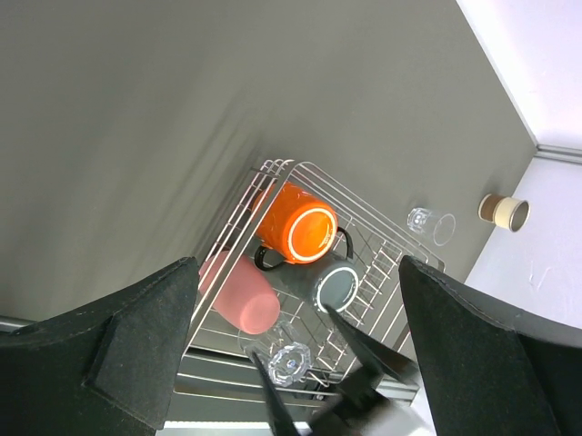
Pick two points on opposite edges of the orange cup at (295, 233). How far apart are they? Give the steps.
True size ≈ 7.9 cm
Endpoints: (283, 254), (317, 199)
Apparent size = √((317 - 283)² + (254 - 199)²) = 65 px
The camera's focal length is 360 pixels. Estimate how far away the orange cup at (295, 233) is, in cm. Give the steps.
Distance from the camera = focal length × true size / apparent size = 360 × 7.9 / 65 = 43.8 cm
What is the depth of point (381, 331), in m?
0.783
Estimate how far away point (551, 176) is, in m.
0.935
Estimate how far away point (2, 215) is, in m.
0.355
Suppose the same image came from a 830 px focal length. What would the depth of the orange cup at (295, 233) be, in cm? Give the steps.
Distance from the camera = focal length × true size / apparent size = 830 × 7.9 / 65 = 100.9 cm
